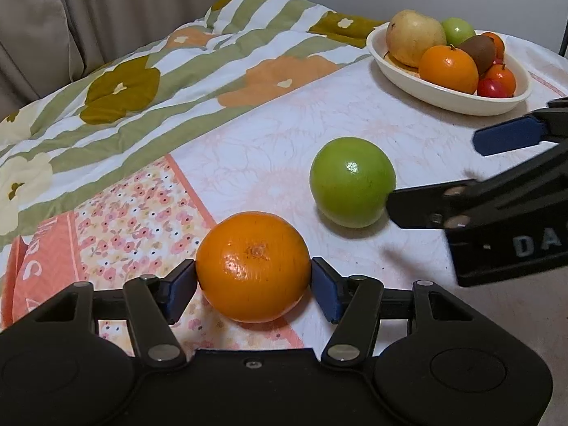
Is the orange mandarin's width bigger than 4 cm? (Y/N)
Y
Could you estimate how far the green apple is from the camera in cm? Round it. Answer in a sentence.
That's 16 cm.
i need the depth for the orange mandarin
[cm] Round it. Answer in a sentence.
I'd say 13 cm.
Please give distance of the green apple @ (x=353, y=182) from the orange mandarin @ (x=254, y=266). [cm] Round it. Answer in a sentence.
It's about 7 cm.
